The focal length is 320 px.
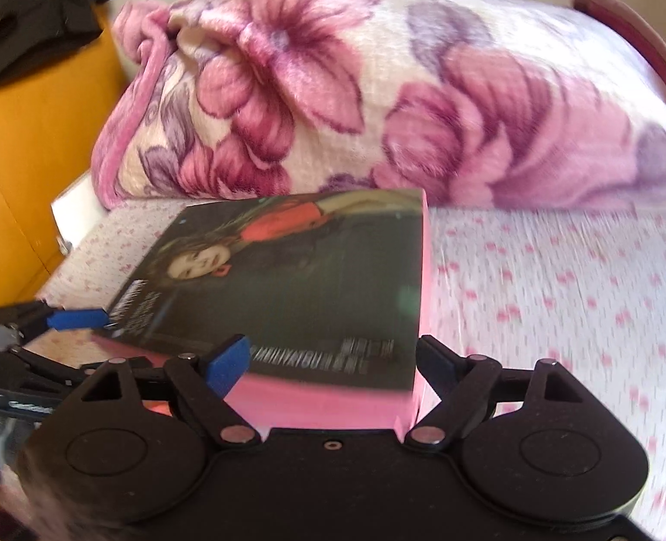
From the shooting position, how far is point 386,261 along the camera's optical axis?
22.2cm

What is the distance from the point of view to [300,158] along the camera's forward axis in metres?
0.460

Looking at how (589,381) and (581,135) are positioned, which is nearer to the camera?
(589,381)

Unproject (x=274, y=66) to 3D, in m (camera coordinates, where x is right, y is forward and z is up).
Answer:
(-0.085, 0.392, 0.295)

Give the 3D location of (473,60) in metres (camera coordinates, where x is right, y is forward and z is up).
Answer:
(0.179, 0.315, 0.266)

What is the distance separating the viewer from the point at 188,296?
238mm

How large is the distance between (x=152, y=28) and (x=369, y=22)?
53.4 cm

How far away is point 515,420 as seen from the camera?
5.5cm

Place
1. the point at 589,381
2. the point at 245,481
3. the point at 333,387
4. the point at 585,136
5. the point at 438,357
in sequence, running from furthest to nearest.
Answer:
1. the point at 585,136
2. the point at 589,381
3. the point at 333,387
4. the point at 438,357
5. the point at 245,481

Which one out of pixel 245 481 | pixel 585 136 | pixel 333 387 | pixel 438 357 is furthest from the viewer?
pixel 585 136

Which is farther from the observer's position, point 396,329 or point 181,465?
point 396,329

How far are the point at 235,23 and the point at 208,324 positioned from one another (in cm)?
50.1

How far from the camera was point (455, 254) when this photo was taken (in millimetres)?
366

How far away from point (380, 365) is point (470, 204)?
332 millimetres

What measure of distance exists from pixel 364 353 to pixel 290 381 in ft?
0.143

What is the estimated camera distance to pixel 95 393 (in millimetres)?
66

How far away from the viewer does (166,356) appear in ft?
0.643

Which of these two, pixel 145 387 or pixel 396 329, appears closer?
pixel 145 387

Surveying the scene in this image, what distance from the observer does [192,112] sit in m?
0.497

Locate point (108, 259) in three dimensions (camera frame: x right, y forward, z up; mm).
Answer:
(-448, 526, 21)

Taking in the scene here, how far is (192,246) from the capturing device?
292mm

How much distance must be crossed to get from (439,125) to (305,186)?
0.733 feet

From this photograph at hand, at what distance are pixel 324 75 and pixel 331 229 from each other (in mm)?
268
